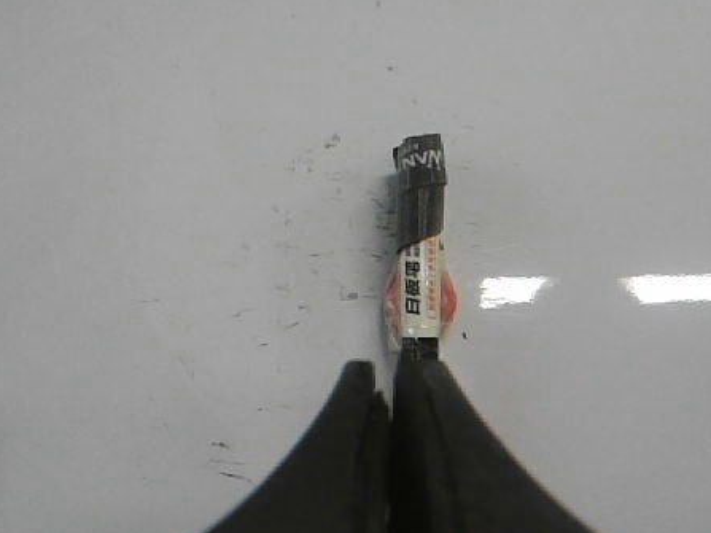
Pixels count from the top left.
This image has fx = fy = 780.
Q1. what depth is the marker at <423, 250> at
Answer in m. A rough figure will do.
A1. 0.30 m

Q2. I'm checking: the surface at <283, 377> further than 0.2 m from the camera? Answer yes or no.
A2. yes

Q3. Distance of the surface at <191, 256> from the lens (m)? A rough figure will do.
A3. 0.34 m

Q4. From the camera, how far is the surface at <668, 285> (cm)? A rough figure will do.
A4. 32 cm

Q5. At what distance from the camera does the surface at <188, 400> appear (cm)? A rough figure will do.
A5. 33 cm

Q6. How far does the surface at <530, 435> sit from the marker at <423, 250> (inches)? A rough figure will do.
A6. 4 in

